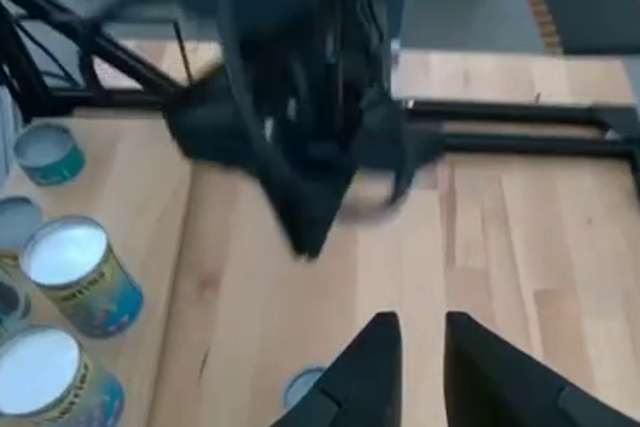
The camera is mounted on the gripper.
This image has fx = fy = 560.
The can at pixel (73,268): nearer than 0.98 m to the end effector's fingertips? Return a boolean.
true
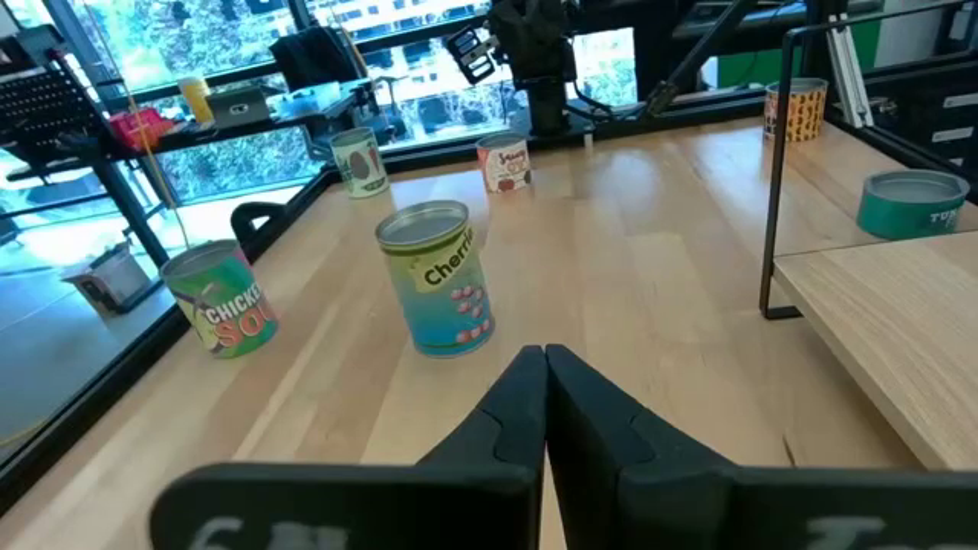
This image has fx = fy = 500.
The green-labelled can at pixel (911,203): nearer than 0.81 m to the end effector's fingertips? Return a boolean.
true
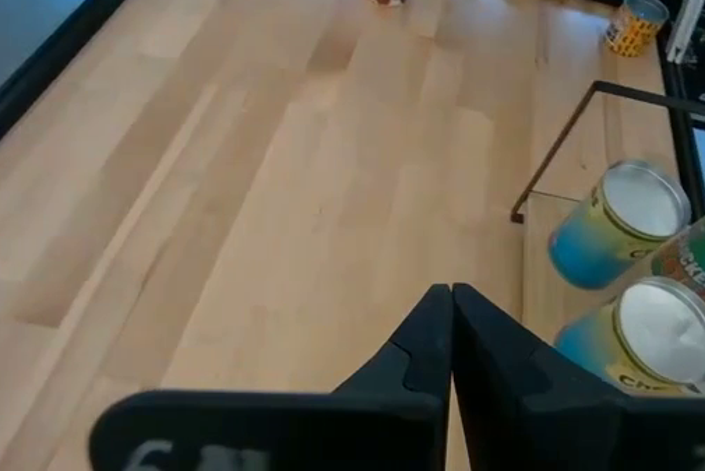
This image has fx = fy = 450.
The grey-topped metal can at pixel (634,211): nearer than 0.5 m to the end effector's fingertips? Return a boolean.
true
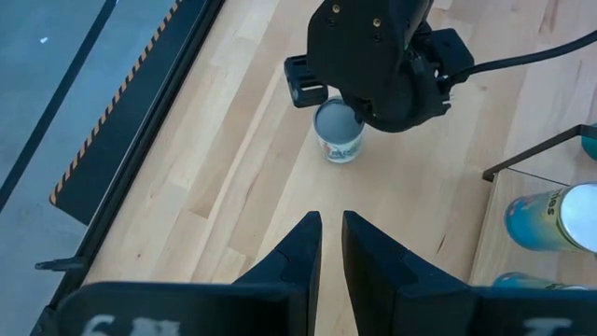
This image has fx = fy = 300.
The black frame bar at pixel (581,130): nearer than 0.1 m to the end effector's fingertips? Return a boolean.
false
